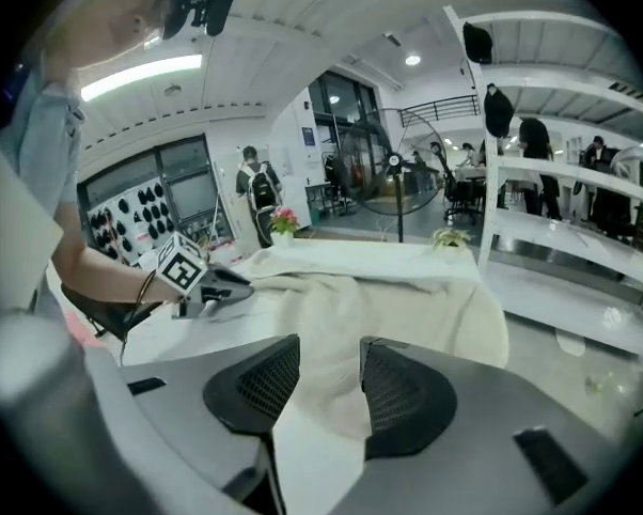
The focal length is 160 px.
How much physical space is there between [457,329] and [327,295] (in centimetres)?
22.3

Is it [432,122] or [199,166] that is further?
[432,122]

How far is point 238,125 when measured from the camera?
2341 millimetres

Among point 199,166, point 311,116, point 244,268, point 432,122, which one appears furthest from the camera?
point 432,122

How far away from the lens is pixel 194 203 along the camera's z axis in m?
2.461

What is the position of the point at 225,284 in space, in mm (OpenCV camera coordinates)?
(-197, 55, 304)

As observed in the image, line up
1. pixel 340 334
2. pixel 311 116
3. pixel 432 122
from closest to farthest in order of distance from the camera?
pixel 340 334, pixel 311 116, pixel 432 122

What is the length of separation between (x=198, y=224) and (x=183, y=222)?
0.278 meters

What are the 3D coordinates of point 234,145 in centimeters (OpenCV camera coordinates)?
(-159.8, -202.2, 241.3)

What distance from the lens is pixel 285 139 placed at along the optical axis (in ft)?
9.530

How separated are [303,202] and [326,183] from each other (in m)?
0.837

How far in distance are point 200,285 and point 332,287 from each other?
0.254 metres

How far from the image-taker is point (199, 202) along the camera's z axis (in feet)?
8.213

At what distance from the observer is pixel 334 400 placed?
0.437 ft

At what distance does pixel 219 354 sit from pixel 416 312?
0.246 metres

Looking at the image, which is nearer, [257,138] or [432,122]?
[257,138]

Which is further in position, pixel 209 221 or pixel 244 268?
pixel 209 221

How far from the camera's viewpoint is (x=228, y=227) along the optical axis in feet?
9.365

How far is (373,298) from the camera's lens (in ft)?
0.881

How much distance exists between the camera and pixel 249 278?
0.446 metres

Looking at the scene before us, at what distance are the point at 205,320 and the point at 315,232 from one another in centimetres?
265.3

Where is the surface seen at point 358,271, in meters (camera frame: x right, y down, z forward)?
(0.085, 0.033, 0.363)

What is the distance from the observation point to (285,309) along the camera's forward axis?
0.290m
